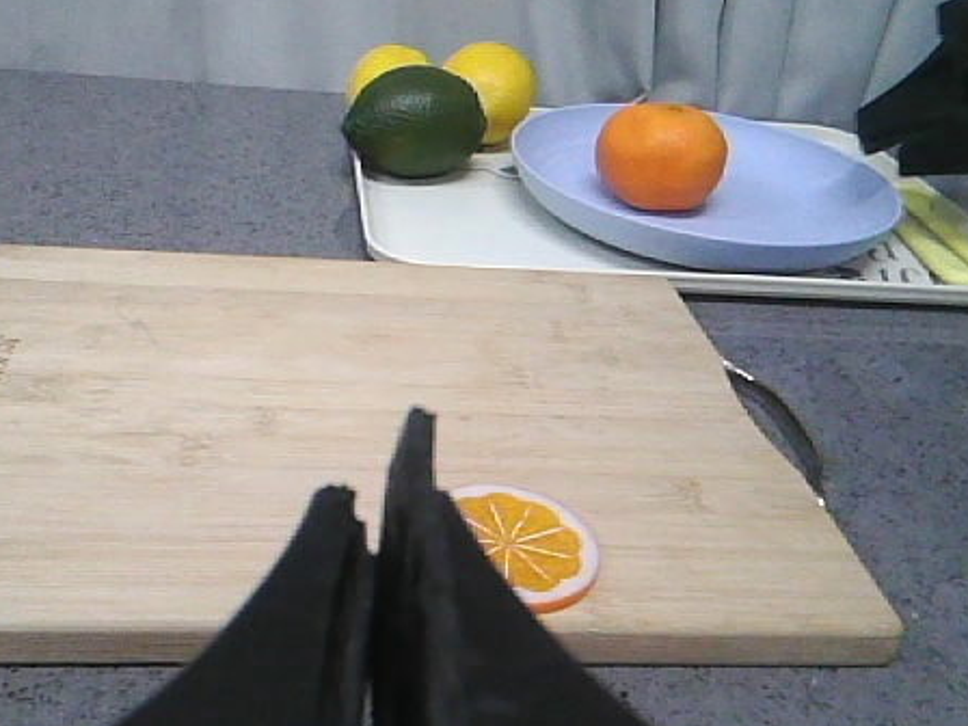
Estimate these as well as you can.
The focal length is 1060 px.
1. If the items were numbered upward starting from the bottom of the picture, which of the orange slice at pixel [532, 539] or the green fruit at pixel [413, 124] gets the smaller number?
the orange slice
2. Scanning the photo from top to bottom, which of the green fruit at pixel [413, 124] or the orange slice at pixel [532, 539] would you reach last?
the orange slice
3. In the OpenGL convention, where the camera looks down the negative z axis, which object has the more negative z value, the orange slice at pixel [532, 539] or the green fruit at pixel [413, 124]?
the green fruit
